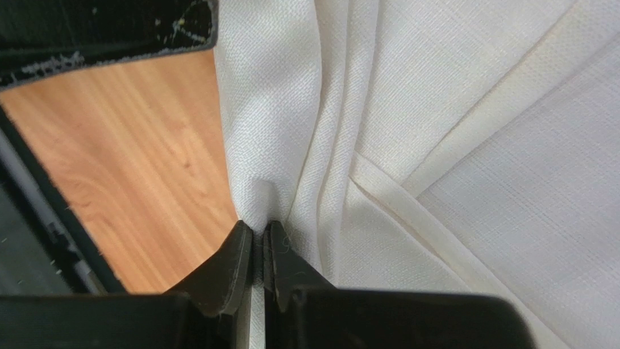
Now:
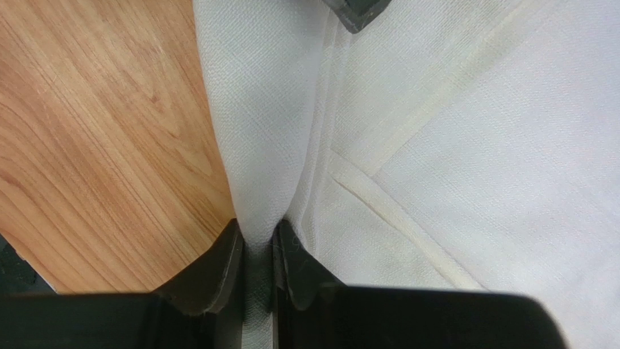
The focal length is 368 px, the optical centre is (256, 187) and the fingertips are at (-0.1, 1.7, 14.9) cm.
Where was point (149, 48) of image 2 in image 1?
[180, 126]
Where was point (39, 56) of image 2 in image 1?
[116, 137]
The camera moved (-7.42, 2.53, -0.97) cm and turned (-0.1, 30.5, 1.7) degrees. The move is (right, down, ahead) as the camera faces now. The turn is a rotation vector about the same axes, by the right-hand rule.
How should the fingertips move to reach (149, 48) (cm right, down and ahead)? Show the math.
Same point in image 1: (180, 126)
Lens distortion: small
Without the rotation = (180, 126) rotated by (0.1, -30.5, -1.7) degrees = (-80, 112)
Parallax in x = -80 - 149 = -229 px
Pixels from centre = -80 - 256 = -336 px
Depth = (focal length * move right - pixels from centre * move ahead) / parallax = (368 * (-7.42) - (-336) * (-0.97)) / (-229) = (-2730.56 - 325.92) / (-229) = -3056.48 / (-229) = 13.3 cm
Right of the camera = (x - centre x) * depth / focal length = (149 - 256) * 13.3 / 368 = -3.9 cm
Down from the camera = (y - centre y) * depth / focal length = (48 - 187) * 13.3 / 368 = -5.0 cm
From the fingertips = (right, down, depth) - fingertips = (-3.9, -5.0, 13.3) - (-0.1, 1.7, 14.9) = (-3.8, -6.7, -1.6) cm
Between the fingers? no
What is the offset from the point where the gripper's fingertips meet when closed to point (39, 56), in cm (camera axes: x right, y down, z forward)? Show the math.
Same point in image 1: (116, 137)
Lens distortion: small
Without the rotation = (116, 137) rotated by (0.1, -30.5, -1.7) degrees = (-207, 121)
Parallax in x = -207 - 39 = -246 px
Pixels from centre = -207 - 256 = -463 px
Depth = (focal length * move right - pixels from centre * move ahead) / parallax = (368 * (-7.42) - (-463) * (-0.97)) / (-246) = (-2730.56 - 449.11) / (-246) = -3179.67 / (-246) = 12.9 cm
Right of the camera = (x - centre x) * depth / focal length = (39 - 256) * 12.9 / 368 = -7.6 cm
Down from the camera = (y - centre y) * depth / focal length = (56 - 187) * 12.9 / 368 = -4.6 cm
From the fingertips = (right, down, depth) - fingertips = (-7.6, -4.6, 12.9) - (-0.1, 1.7, 14.9) = (-7.5, -6.3, -2.0) cm
Between the fingers? no
